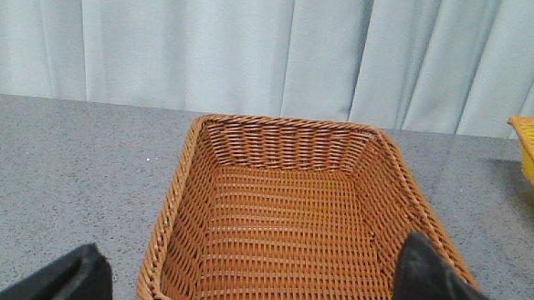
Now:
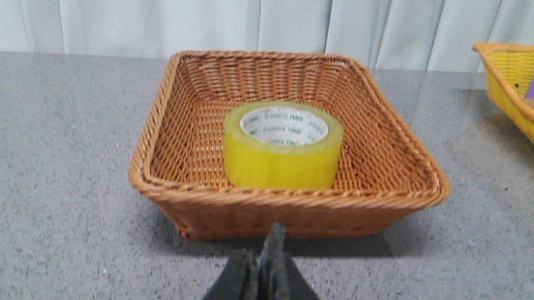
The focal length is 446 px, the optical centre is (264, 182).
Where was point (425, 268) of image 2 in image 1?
out of view
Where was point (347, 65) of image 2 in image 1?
[375, 137]
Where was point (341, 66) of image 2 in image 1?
[369, 137]
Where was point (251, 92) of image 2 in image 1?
[273, 159]
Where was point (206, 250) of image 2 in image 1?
out of view
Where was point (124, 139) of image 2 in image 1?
[138, 210]
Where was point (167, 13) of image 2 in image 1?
[192, 66]
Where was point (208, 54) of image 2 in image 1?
[231, 119]
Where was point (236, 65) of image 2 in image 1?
[259, 131]
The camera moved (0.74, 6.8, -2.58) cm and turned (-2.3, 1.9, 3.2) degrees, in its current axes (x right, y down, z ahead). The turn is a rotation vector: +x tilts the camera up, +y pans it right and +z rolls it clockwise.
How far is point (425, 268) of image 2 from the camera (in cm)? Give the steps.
Match in image 1: out of view, so can't triangulate
Depth ≈ 35.5 cm
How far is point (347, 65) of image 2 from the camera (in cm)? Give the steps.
Match in image 1: (375, 137)
Lens distortion: small
Without the rotation = (375, 137) rotated by (2.3, -1.9, -3.2) degrees = (357, 114)
Parallax in y = 114 − 65 = 49 px
Pixels from centre = 114 − 182 = -68 px
Depth = (focal length × move down − pixels from centre × move ahead) / parallax = (446 × 6.8 − (-68) × (-2.58)) / 49 = (3032.8 − 175.44) / 49 = 2857.36 / 49 = 58.3 cm
